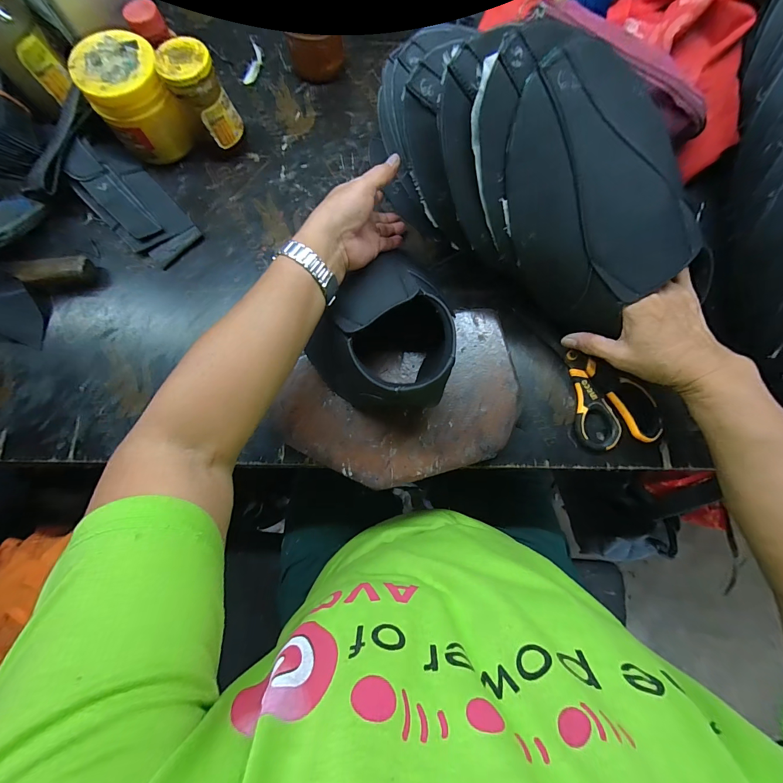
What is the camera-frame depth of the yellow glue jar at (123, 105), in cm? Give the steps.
Opposite edges: (89, 35), (182, 158)
Actual size across the view ≈ 19.0 cm
Size in pixels = sqrt((182 - 89)^2 + (158 - 35)^2) = 154 px
Focal length ≈ 350 px
Depth = focal length * actual size / size in pixels = 350 * 19.0 / 154 = 43.2 cm
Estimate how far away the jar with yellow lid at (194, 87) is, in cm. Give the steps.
Opposite edges: (172, 37), (228, 149)
Actual size across the view ≈ 15.4 cm
Size in pixels = sqrt((228 - 172)^2 + (149 - 37)^2) = 125 px
Depth = focal length * actual size / size in pixels = 350 * 15.4 / 125 = 43.1 cm
